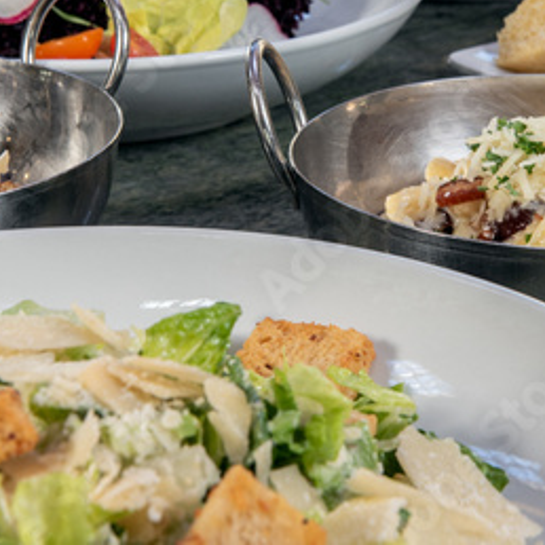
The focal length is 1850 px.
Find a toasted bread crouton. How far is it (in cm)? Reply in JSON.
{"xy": [305, 347], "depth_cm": 43.8}
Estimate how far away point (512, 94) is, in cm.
57.8
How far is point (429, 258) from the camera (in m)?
0.464
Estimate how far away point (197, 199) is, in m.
0.609
